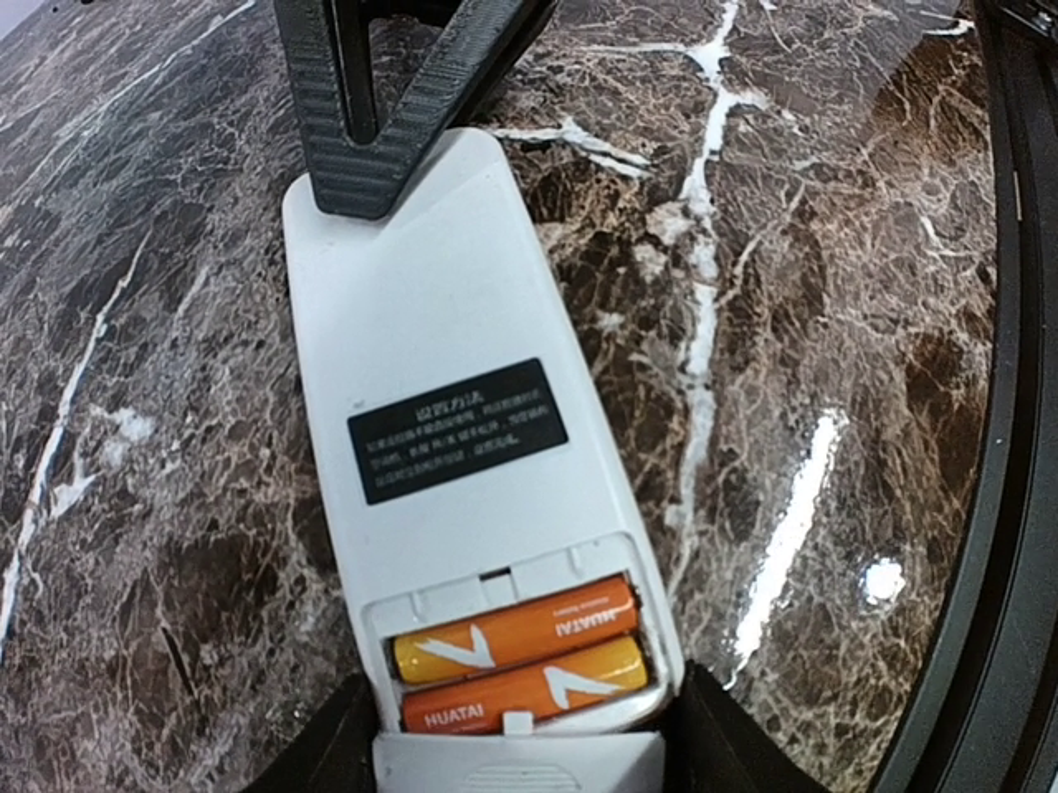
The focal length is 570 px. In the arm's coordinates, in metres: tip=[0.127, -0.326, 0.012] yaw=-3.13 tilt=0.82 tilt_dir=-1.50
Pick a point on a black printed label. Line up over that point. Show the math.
Black printed label: at (475, 425)
Spot straight below the gripper: (528, 698)
Offset right in the image ≈ -0.007 m
Offset up in the image ≈ 0.047 m
Image right, in the arm's axes = (cos(yaw), sin(yaw)) = (cos(-3.13), sin(-3.13)) = (-1.000, -0.012)
Image up, in the arm's axes = (-sin(yaw), cos(yaw)) = (0.012, -1.000)
Move = offset right × image right + offset up × image up = -0.007 × (-1.000, -0.012) + 0.047 × (0.012, -1.000) = (0.008, -0.047) m
New position = tip + move = (0.127, -0.326) + (0.008, -0.047) = (0.135, -0.373) m
Length of the move = √(0.008² + (-0.047)²) = 0.048 m
Lined up to begin with (within 0.02 m)? 0.048 ≥ 0.02, so no
